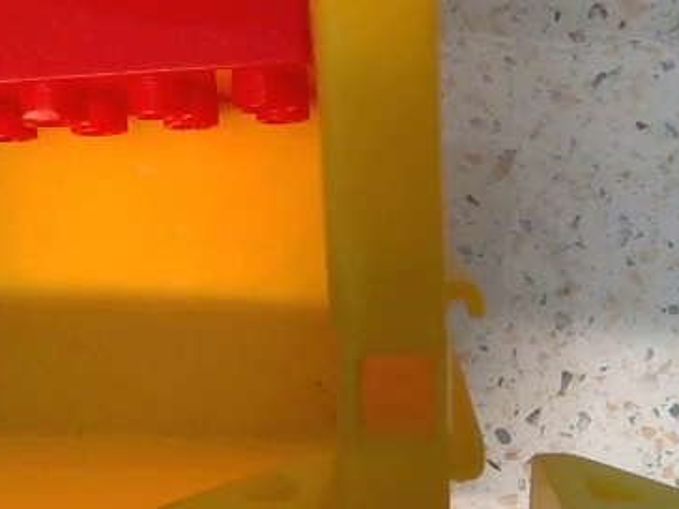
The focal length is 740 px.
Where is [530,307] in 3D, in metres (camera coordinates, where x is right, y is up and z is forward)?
(0.036, -0.010, 0.136)

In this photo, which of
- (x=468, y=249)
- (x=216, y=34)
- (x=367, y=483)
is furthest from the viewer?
(x=468, y=249)

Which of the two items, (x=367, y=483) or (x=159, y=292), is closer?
(x=367, y=483)

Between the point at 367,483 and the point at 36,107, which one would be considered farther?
the point at 36,107

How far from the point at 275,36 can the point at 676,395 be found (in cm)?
9.8

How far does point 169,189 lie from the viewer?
0.142 metres

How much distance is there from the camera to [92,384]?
5.74 inches

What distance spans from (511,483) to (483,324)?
31mm

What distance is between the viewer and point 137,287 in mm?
144

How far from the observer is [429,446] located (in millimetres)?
67

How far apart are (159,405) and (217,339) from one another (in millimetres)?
17

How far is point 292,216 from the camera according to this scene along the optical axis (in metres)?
0.140

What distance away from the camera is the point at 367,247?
0.067 metres

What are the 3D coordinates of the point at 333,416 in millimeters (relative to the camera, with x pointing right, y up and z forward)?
(-1, -30, 141)

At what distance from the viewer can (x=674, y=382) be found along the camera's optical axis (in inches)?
5.27

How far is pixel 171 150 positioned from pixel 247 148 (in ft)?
0.048

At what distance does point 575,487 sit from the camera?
77 mm

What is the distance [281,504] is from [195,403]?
0.226ft

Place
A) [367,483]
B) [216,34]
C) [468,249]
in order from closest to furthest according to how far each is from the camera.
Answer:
[367,483] → [216,34] → [468,249]

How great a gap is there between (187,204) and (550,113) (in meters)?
0.070

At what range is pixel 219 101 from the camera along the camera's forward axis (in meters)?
0.139

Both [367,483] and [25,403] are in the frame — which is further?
[25,403]

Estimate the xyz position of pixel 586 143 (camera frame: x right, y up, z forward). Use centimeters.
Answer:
(4.6, 2.1, 13.2)
